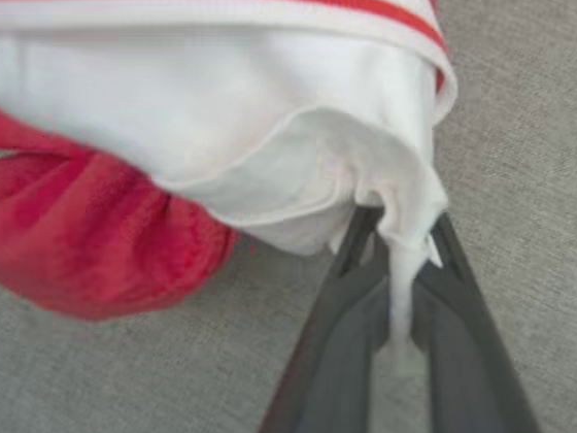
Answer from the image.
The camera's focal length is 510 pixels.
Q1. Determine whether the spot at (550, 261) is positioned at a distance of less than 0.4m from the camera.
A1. Yes.

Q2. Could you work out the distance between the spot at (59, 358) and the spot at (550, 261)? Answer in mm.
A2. Roughly 160mm.

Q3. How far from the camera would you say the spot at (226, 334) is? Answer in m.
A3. Roughly 0.170m.

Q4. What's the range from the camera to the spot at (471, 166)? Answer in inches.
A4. Roughly 6.3in.

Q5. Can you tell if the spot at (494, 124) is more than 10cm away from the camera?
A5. Yes.

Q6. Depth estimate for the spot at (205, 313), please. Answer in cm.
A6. Roughly 17.1cm.

